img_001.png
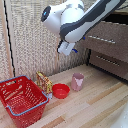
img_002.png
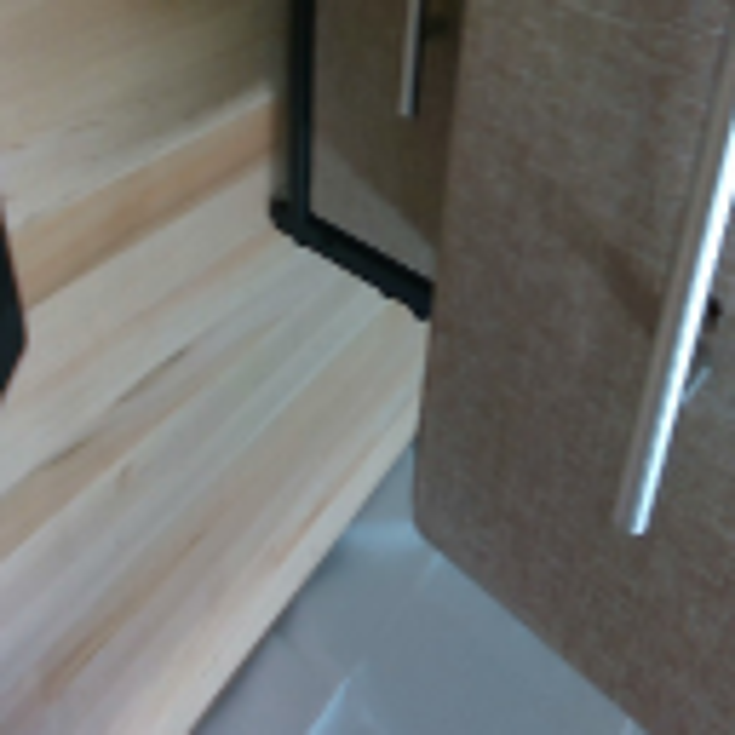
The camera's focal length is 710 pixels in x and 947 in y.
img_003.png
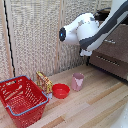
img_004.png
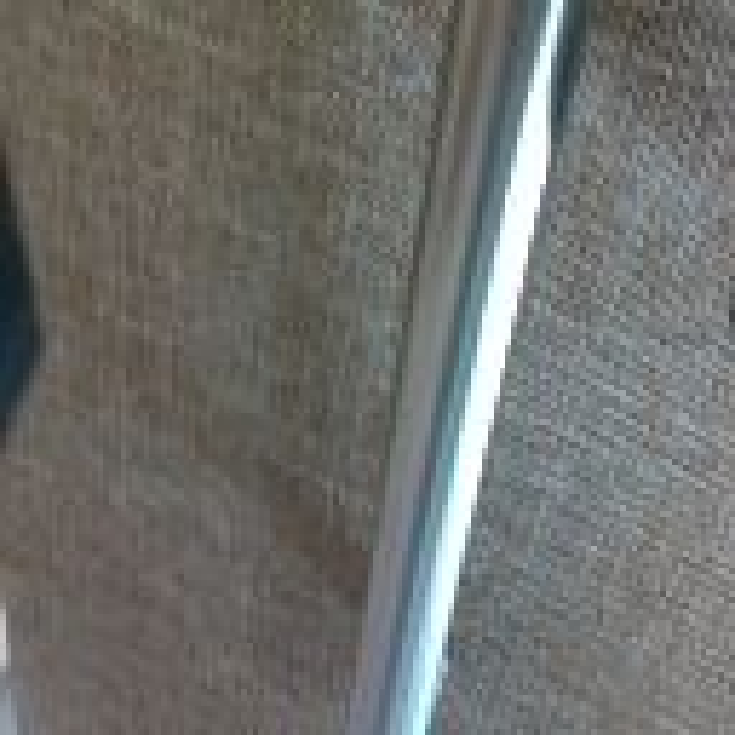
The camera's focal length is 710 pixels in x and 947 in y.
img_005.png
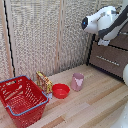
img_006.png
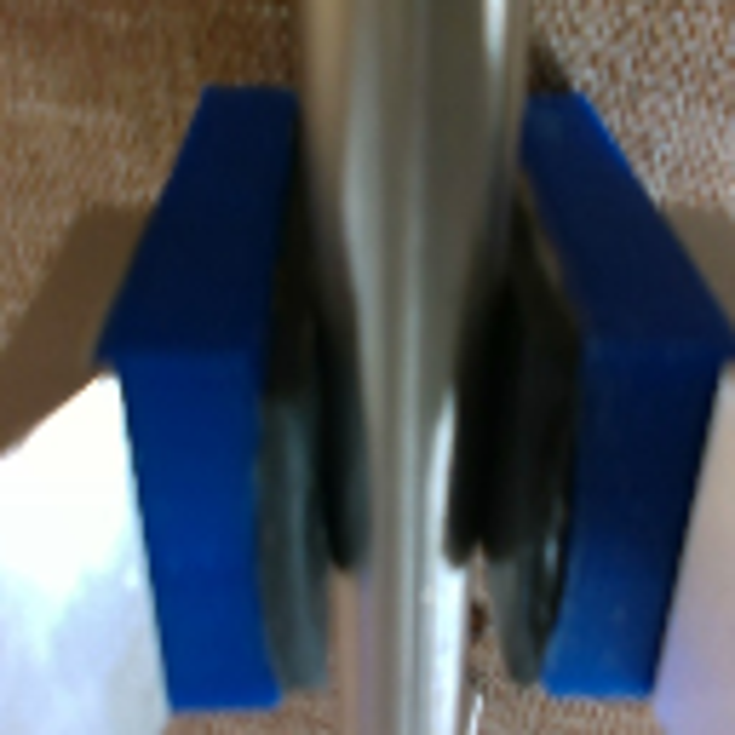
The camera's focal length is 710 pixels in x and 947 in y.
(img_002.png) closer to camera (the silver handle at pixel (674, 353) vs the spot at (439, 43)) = silver handle at pixel (674, 353)
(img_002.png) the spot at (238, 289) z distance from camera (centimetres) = 53
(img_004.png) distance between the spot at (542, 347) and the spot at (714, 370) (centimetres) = 2
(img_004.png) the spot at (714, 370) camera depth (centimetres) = 9
